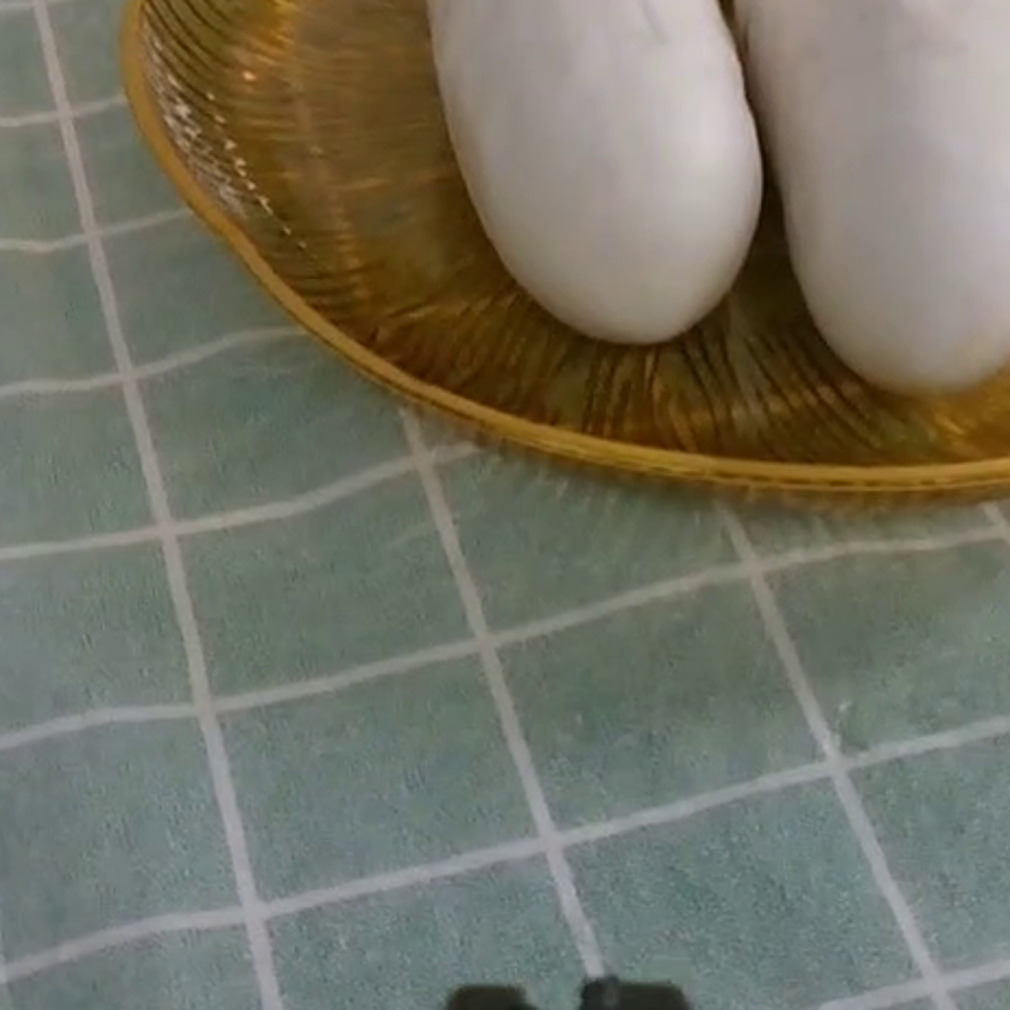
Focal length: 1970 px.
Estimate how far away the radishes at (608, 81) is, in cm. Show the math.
True span ≈ 5.2 cm
Endpoints: (447, 121), (735, 51)
Span in pixels = √((735 − 447)² + (121 − 51)²) = 296 px
Distance from the camera = focal length × true span ÷ span in pixels = 1970 × 5.2 ÷ 296 = 34.6 cm
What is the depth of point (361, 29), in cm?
41.4
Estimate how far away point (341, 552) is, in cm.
33.7
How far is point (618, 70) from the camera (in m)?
0.335
